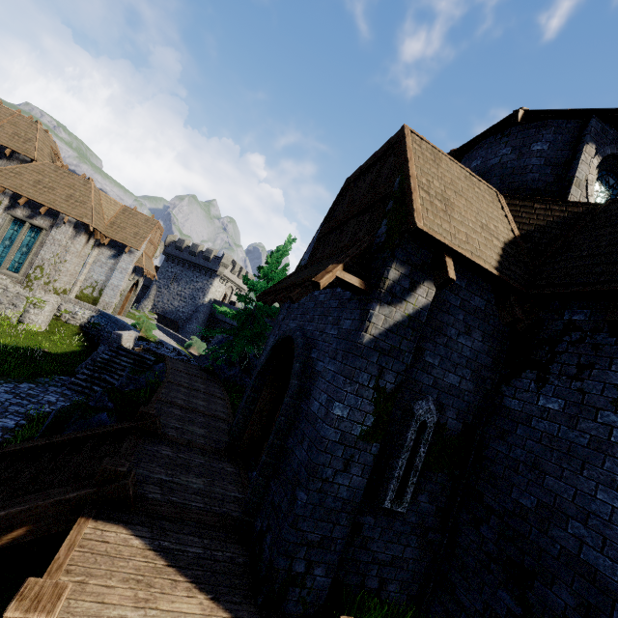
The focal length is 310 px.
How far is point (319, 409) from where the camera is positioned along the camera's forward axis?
16.4 feet

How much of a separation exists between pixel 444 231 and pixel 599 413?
11.0 feet

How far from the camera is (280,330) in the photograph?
970 cm

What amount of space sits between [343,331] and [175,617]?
431 centimetres

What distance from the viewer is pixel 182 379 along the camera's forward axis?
1495cm

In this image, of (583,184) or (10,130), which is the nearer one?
(583,184)

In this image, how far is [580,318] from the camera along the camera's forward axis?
495 cm

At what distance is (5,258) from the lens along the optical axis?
2036 cm

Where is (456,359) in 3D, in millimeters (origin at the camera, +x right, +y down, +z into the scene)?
(2647, 911, 5555)

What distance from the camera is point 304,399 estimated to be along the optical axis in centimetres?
582

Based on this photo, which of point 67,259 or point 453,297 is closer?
point 453,297

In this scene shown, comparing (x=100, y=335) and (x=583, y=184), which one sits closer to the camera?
(x=583, y=184)

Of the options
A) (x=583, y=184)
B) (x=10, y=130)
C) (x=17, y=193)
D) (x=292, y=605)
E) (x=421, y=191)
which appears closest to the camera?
(x=292, y=605)

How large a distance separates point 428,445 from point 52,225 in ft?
86.4

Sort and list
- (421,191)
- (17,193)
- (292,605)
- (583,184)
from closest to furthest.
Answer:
(292,605)
(421,191)
(583,184)
(17,193)

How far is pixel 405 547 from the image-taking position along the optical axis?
17.1 ft

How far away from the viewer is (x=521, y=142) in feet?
28.3

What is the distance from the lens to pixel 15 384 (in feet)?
40.1

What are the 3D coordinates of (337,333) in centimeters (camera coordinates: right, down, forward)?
(51, 44, 558)

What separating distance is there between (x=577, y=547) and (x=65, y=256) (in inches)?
1080

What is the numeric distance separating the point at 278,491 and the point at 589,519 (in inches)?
167

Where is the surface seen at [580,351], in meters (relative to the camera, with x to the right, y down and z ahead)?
(4.19, 0.65, 4.76)

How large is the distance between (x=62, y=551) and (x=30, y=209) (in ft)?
81.5
